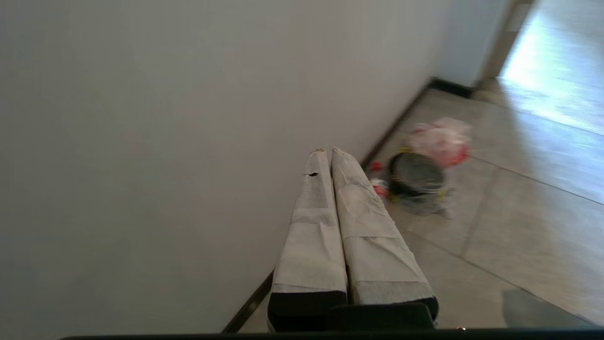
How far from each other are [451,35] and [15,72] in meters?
1.39

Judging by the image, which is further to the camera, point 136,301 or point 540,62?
point 540,62

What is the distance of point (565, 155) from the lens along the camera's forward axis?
1.06 meters

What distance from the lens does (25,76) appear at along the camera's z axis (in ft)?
0.79

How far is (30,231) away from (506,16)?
4.937 feet

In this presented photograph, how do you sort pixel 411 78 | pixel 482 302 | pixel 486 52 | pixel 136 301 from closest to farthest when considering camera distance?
pixel 136 301 < pixel 482 302 < pixel 411 78 < pixel 486 52

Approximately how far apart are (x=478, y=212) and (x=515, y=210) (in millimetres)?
111

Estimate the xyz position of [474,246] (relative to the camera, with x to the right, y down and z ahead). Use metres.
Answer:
(0.467, 0.196, 0.831)

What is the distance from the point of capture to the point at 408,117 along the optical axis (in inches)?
49.00

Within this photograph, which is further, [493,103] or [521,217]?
[493,103]

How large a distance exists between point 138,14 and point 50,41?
0.08m

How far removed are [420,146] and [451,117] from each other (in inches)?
13.14

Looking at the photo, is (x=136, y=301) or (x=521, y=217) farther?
(x=521, y=217)

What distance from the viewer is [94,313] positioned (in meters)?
0.38

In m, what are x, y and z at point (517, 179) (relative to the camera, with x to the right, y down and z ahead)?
(0.700, 0.015, 0.995)

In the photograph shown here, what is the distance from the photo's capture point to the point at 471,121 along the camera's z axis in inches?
48.02

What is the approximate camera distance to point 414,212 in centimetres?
91.8

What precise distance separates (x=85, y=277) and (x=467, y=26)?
1.41m

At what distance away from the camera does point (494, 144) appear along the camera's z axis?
3.660ft

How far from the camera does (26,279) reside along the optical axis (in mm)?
295

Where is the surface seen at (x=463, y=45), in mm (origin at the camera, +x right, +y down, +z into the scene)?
(653, -524, 1240)

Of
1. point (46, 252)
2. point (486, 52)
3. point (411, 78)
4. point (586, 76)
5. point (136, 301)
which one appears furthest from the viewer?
point (586, 76)

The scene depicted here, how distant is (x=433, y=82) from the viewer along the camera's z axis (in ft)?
4.56
